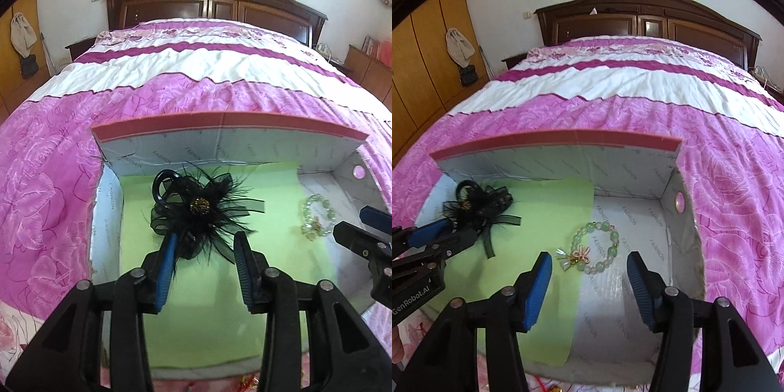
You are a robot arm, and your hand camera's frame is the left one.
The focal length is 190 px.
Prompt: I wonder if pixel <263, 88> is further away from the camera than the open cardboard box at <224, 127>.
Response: Yes

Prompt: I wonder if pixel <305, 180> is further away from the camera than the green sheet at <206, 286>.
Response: Yes

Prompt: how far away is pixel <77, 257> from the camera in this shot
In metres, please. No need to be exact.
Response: 0.14

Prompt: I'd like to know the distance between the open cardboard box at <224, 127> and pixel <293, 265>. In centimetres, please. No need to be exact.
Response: 13

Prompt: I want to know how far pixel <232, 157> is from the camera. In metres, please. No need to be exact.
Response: 0.16

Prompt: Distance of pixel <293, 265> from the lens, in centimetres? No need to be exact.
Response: 14

